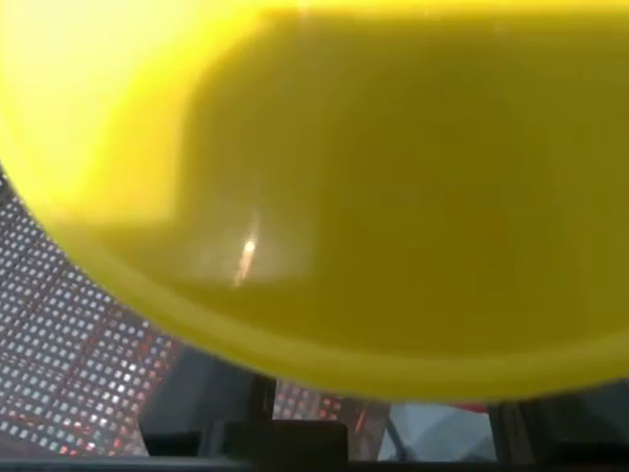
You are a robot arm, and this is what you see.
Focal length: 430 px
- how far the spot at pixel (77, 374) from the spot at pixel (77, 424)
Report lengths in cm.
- around 4.7 cm
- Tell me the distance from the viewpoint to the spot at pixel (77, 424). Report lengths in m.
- around 0.415 m
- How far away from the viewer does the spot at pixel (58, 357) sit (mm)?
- around 442 mm
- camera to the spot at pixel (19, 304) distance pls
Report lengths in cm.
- around 46.5 cm
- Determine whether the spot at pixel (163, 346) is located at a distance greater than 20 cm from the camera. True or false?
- true
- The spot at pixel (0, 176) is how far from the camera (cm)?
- around 53.1 cm
